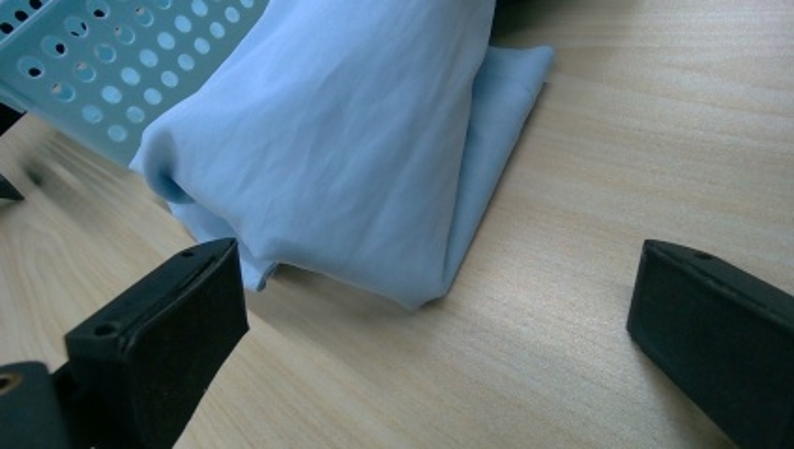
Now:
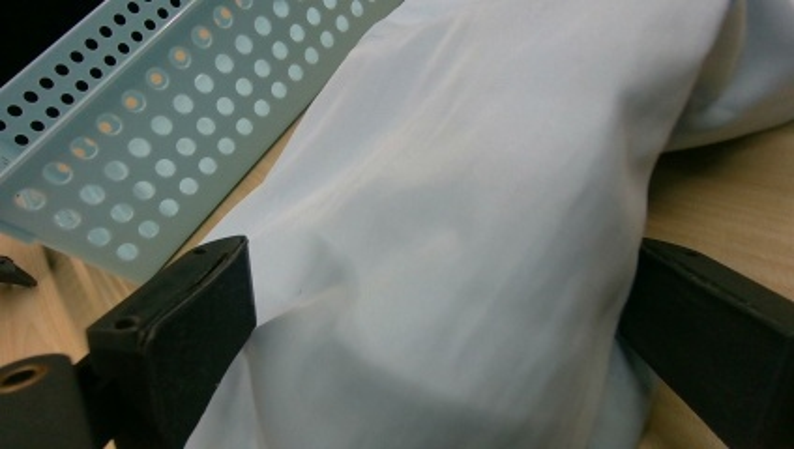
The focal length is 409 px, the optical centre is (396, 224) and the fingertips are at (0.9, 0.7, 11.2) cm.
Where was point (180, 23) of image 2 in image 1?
out of view
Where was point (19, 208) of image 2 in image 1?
[20, 74]
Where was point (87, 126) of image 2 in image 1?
[78, 4]
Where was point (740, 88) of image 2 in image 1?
out of view
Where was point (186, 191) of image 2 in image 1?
[167, 83]
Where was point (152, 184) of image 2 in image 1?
[137, 72]
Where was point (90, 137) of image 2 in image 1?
[82, 17]
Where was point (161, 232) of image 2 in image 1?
[146, 119]
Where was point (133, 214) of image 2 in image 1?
[122, 97]
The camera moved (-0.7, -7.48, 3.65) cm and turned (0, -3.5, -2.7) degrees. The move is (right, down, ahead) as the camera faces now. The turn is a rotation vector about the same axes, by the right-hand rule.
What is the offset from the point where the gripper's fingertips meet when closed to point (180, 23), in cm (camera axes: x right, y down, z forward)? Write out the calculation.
Match in image 1: out of view, so can't triangulate
Depth by eye ~ 18.8 cm
Right of the camera ~ -10.0 cm
Down from the camera ~ -9.4 cm
From the fingertips = (right, down, depth) - fingertips = (-10.0, -9.4, 18.8) - (0.9, 0.7, 11.2) = (-10.9, -10.1, 7.6) cm
If I closed now, would that point be between the fingertips? no
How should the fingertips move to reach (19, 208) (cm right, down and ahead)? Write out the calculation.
Match in image 1: (20, 74)
Lens distortion: small
With the camera's turn undone = (20, 74) rotated by (0, 3.5, 2.7) degrees = (71, 66)
Shift in y = 66 - 208 = -142 px
Pixels from centre = 66 - 224 = -158 px
Depth = (focal length * move down - pixels from centre * move ahead) / shift = (409 * (-7.48) - (-158) * 3.65) / (-142) = (-3059.32 - (-576.7)) / (-142) = -2482.62 / (-142) = 17.5 cm
Right of the camera ~ -16.3 cm
Down from the camera ~ -0.7 cm
From the fingertips = (right, down, depth) - fingertips = (-16.3, -0.7, 17.5) - (0.9, 0.7, 11.2) = (-17.2, -1.4, 6.3) cm
If I closed now, would that point be between the fingertips? no
